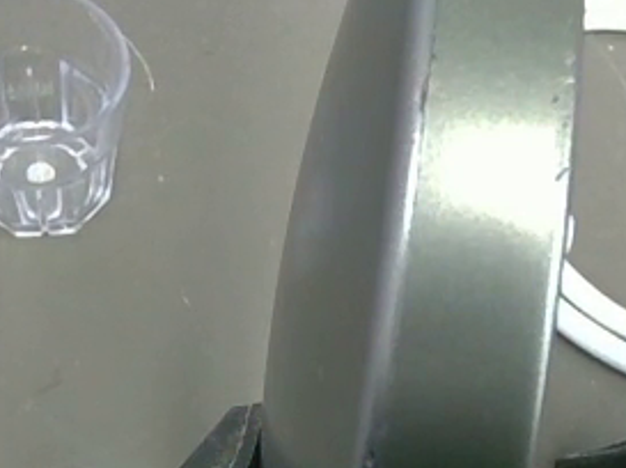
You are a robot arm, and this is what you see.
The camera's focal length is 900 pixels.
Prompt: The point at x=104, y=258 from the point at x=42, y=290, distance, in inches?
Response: About 1.3 in.

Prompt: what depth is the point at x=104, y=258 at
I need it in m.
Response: 0.431 m or so.

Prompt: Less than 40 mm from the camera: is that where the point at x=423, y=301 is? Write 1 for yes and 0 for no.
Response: 0

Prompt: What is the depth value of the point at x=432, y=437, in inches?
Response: Depth: 3.0 in.

